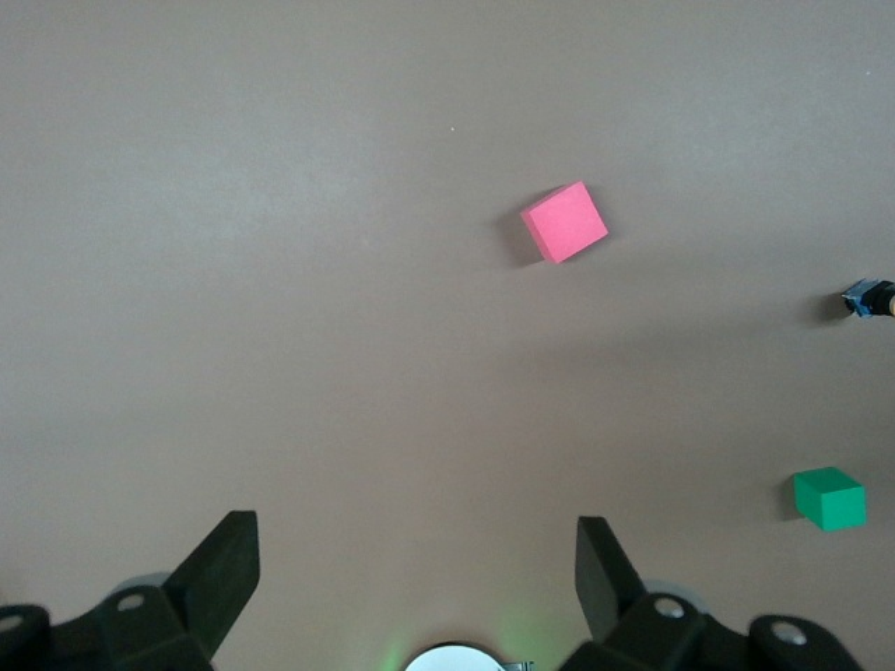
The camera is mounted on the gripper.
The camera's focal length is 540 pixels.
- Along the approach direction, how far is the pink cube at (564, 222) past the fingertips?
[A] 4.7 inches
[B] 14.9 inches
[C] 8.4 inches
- B
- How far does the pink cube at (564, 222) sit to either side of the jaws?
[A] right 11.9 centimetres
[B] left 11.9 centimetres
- A
